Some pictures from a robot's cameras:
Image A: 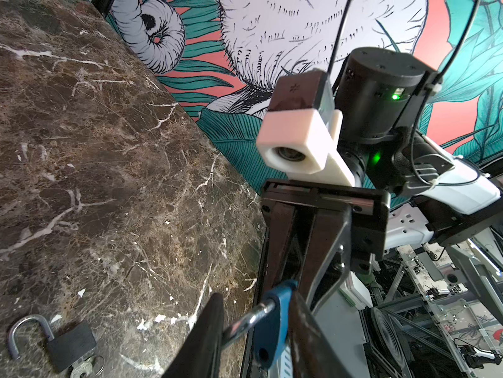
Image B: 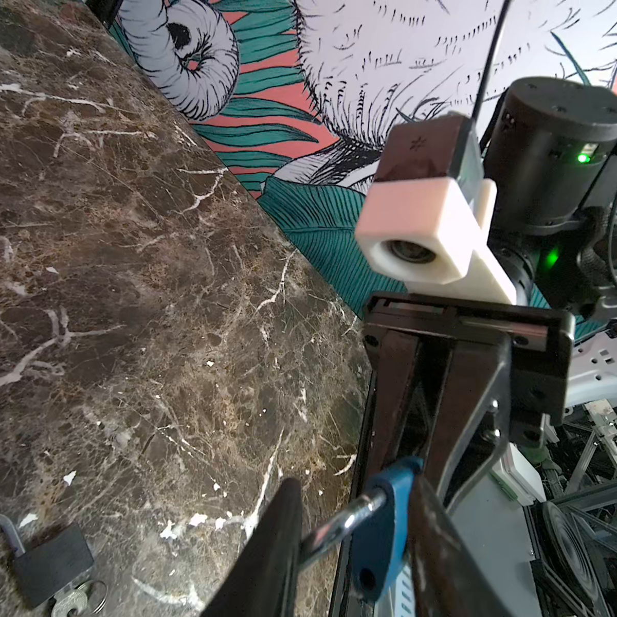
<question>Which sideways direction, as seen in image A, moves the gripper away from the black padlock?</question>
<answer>right</answer>
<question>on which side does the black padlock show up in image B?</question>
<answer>left</answer>
